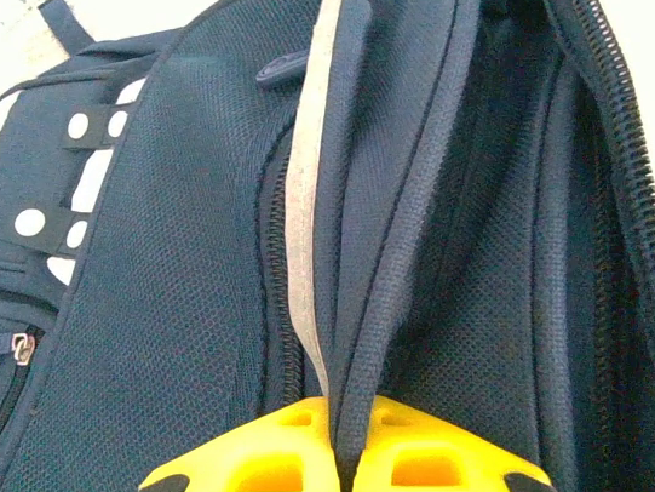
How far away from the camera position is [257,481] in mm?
70

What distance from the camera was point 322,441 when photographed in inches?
2.80

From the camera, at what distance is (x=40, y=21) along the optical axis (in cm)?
42.2

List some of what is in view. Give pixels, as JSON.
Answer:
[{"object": "backpack", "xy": [187, 272]}]

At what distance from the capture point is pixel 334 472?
0.064 meters

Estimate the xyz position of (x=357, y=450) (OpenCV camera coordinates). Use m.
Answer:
(0.004, 0.029, 0.068)

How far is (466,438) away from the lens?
0.071 m

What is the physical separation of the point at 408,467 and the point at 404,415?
0.036ft

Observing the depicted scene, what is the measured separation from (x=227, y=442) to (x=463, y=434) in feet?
0.118

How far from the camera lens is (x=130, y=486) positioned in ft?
0.382

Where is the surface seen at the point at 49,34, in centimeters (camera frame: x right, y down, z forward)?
(-24.7, -18.7, 41.7)

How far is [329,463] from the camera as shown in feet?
0.214

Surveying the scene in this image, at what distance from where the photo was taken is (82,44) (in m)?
0.408
